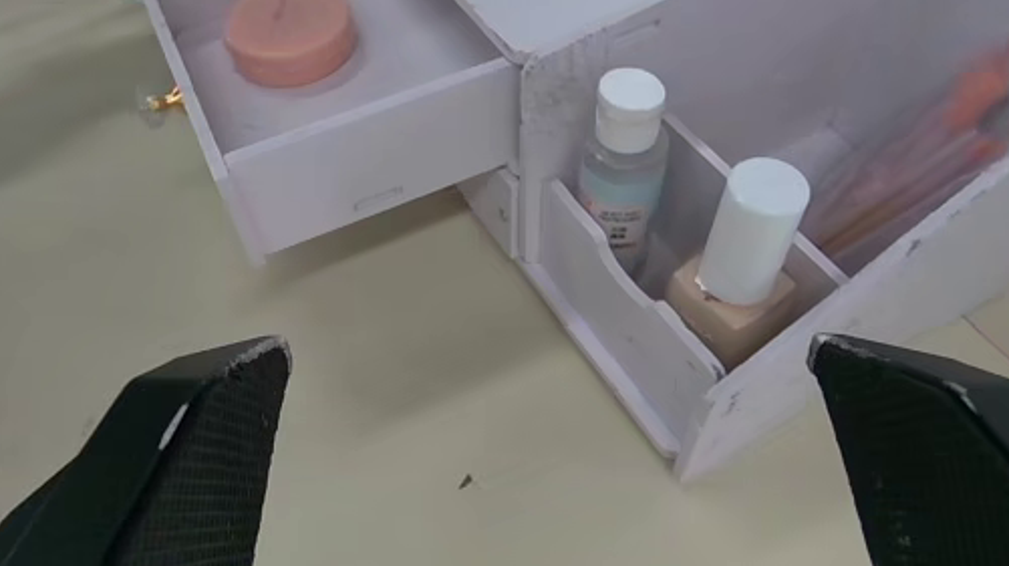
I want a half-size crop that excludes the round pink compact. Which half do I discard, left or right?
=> left
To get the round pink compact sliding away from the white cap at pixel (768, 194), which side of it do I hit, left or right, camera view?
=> right
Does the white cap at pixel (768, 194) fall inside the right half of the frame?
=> yes
